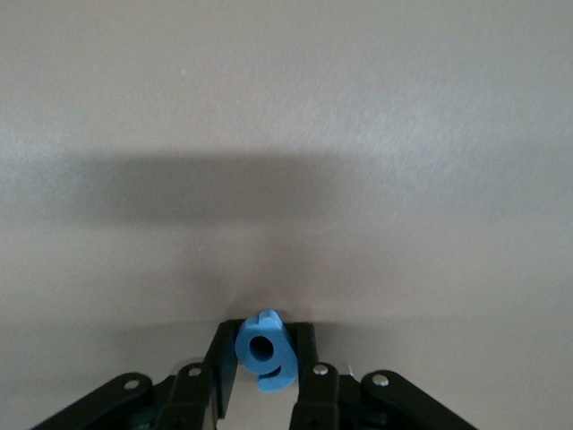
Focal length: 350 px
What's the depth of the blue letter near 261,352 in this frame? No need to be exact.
I'd say 15 centimeters.

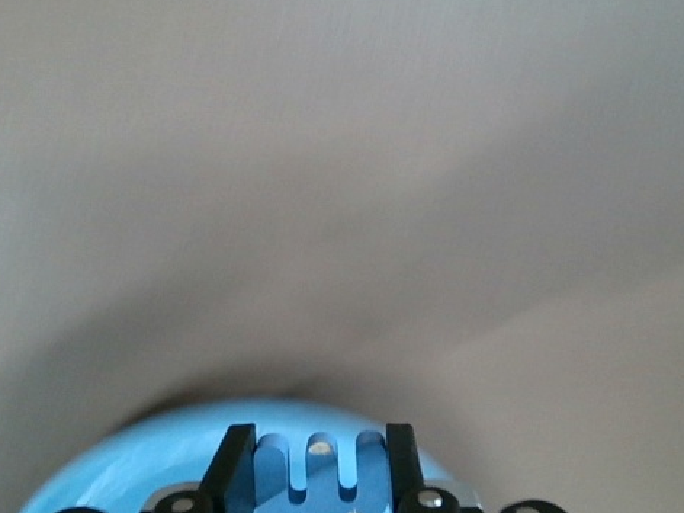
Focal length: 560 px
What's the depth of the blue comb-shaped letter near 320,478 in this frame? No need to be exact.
I'd say 15 centimeters.

